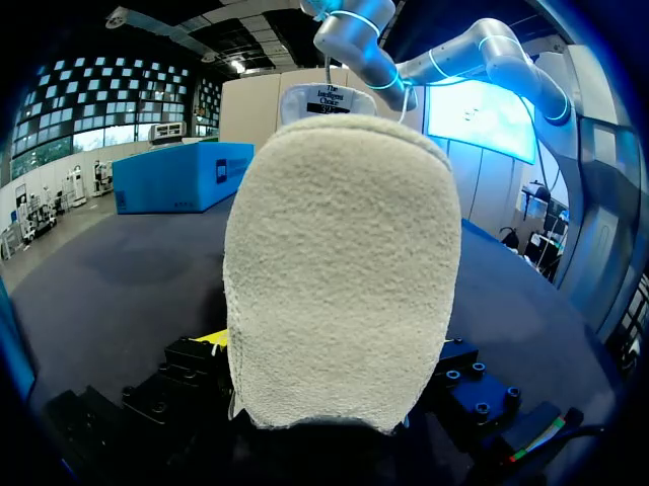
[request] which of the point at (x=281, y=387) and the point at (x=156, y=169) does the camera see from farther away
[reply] the point at (x=156, y=169)
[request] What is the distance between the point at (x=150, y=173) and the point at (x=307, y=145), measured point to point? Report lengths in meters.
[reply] 0.481 metres
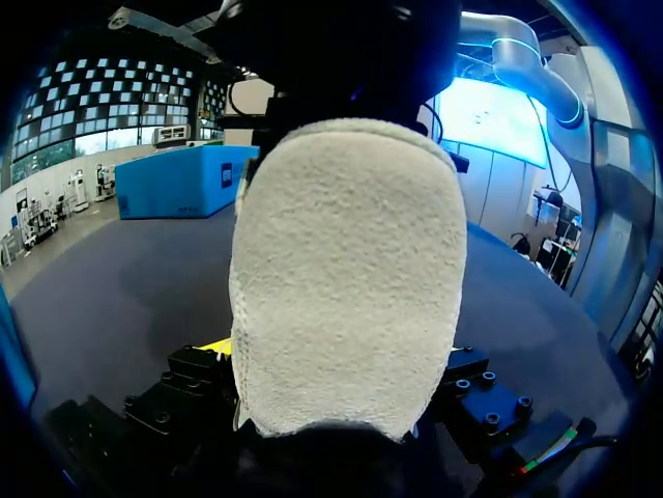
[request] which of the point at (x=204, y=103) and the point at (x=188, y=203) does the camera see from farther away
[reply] the point at (x=204, y=103)
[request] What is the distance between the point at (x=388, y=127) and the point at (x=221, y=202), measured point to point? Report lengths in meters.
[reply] 0.470 metres
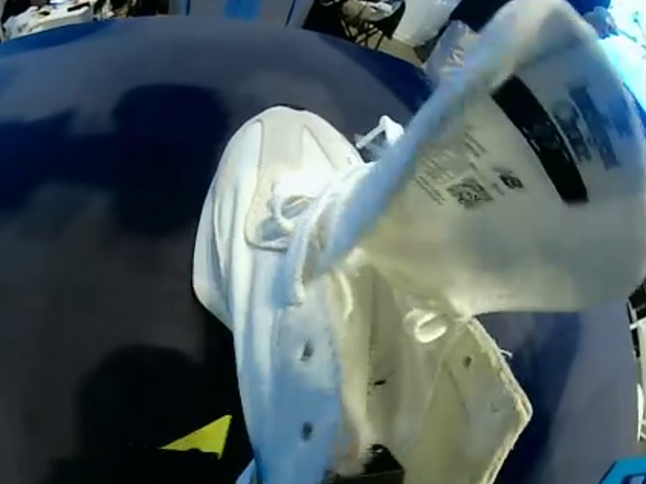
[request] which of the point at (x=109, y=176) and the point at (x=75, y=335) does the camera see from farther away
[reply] the point at (x=109, y=176)
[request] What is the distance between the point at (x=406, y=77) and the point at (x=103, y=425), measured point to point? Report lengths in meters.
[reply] 0.485 metres
